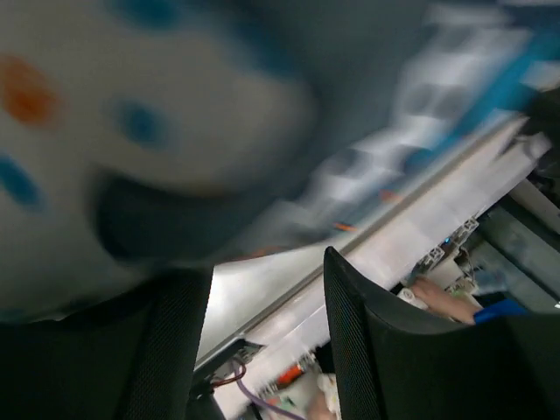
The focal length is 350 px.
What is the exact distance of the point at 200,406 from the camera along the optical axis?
1.164ft

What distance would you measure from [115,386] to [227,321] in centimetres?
24.7

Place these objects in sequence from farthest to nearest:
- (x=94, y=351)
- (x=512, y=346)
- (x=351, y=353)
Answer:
(x=351, y=353)
(x=94, y=351)
(x=512, y=346)

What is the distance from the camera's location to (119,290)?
96 millimetres

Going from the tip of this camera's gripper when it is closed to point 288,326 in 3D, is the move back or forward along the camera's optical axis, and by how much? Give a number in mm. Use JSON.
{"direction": "forward", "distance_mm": 298}

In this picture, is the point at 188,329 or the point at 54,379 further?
the point at 188,329

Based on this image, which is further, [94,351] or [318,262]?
[318,262]

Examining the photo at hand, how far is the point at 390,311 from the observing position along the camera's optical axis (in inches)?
3.13

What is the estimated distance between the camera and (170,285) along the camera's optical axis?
0.320 feet

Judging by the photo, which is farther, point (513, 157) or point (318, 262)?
point (513, 157)

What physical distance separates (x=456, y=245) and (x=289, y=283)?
755 millimetres

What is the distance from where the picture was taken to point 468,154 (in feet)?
1.237

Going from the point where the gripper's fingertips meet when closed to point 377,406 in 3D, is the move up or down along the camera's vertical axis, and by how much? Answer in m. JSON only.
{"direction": "down", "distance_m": 0.023}

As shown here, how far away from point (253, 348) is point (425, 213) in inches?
10.89

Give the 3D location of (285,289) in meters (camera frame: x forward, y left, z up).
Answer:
(0.340, -0.006, -0.075)

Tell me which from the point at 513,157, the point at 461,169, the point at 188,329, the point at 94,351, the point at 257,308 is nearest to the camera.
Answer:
the point at 94,351

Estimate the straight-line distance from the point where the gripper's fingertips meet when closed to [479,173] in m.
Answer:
0.437

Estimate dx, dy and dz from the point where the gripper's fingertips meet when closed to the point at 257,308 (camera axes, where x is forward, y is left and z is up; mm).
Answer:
(180, 15, -74)

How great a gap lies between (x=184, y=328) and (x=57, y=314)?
0.034 m

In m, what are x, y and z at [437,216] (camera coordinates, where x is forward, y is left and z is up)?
(0.522, -0.241, -0.005)

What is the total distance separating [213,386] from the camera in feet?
1.297

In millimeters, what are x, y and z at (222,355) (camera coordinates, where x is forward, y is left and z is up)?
(363, 61, -151)

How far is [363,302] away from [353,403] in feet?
0.080

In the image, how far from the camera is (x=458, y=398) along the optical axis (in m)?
0.041

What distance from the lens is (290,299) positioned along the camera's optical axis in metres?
0.357

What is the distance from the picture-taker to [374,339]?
0.063m

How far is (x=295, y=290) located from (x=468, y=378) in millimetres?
322
